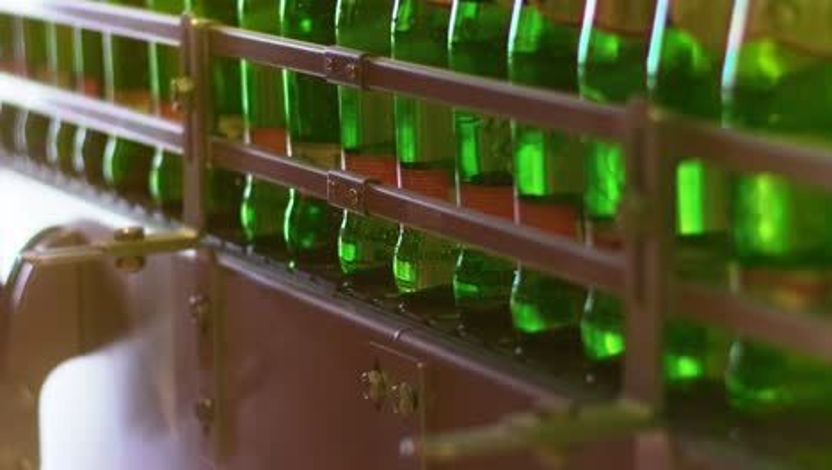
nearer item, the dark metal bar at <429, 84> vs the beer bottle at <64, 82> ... The dark metal bar
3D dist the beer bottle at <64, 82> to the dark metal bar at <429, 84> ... 91 cm
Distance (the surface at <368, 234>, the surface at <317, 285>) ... 7 cm
